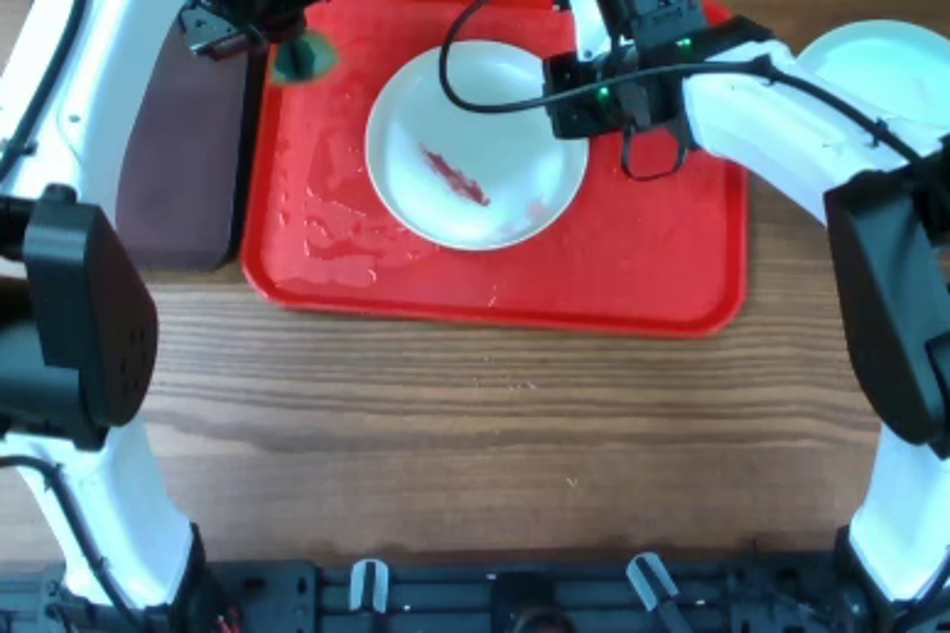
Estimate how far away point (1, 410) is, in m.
0.502
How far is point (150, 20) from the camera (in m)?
0.540
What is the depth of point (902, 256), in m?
0.485
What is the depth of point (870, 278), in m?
0.487
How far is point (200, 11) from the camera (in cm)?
74.5
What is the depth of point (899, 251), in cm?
48.5
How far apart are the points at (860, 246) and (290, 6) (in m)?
0.409
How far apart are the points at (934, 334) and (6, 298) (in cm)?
40.9
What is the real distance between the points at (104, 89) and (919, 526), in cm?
47.2
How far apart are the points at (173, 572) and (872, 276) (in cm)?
43.9
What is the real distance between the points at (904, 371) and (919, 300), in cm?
3.2
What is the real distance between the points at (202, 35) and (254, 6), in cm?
4.8
